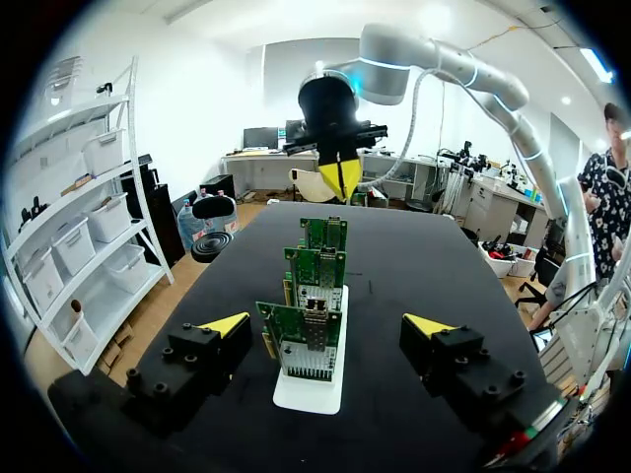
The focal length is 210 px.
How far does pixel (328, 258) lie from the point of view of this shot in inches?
7.9 inches
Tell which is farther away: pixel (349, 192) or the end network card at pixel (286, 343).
pixel (349, 192)
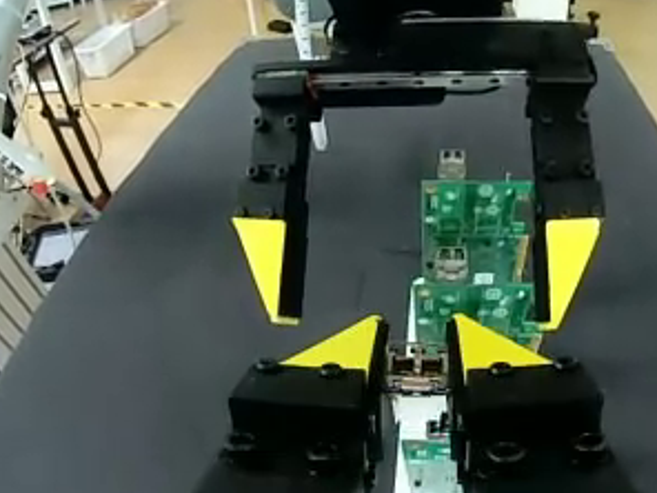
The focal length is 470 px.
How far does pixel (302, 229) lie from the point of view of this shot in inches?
6.8 inches
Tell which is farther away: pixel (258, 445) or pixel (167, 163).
pixel (167, 163)
